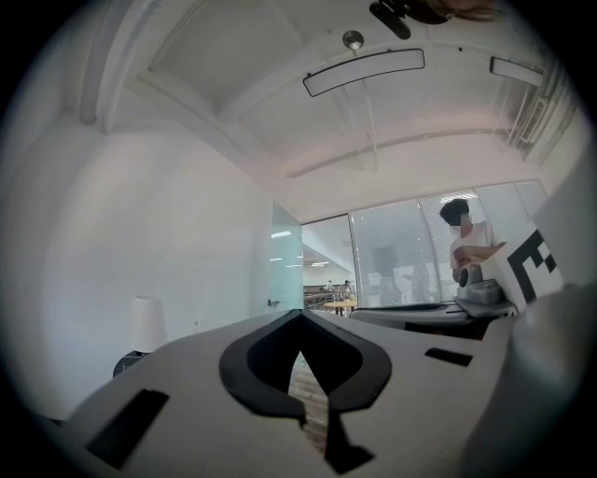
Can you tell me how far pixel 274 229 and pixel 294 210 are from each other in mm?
1063

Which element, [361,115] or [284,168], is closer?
[361,115]

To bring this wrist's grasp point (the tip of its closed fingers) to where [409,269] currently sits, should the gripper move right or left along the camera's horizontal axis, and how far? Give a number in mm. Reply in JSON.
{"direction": "right", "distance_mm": 1534}

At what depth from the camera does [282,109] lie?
1627 millimetres

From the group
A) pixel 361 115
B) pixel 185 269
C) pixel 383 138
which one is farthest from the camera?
pixel 383 138

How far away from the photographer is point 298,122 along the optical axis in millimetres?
1848

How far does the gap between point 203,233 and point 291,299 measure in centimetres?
143.3

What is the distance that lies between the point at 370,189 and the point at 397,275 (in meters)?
1.425

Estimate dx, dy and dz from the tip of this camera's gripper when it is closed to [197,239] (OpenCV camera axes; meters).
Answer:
(-0.846, -0.058, 0.920)

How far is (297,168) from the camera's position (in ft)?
8.650

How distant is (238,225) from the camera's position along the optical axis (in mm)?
1443

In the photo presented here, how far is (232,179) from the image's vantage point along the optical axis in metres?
1.452

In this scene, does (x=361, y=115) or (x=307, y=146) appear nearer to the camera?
(x=361, y=115)

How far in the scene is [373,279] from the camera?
183.8 centimetres

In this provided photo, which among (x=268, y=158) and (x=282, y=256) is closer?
(x=282, y=256)

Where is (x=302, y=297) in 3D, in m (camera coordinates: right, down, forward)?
(0.079, 0.953, 2.241)

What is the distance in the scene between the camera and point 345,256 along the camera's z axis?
244.7 cm

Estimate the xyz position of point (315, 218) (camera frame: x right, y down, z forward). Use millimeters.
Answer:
(322, -383, 2521)

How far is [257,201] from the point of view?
1.780 m

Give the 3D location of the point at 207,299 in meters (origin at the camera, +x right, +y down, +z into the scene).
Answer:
(-0.751, 0.492, 1.005)

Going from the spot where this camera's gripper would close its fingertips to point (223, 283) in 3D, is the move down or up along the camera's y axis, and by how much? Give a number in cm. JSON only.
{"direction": "down", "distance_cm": 34.3}

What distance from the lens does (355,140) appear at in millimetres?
2026

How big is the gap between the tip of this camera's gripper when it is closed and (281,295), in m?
1.786

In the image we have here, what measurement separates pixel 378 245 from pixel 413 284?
75.3 cm

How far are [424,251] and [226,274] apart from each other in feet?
8.104

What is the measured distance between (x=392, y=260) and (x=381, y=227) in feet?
1.728

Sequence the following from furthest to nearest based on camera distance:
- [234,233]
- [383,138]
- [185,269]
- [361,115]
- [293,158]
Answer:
[293,158] > [383,138] > [361,115] > [234,233] > [185,269]
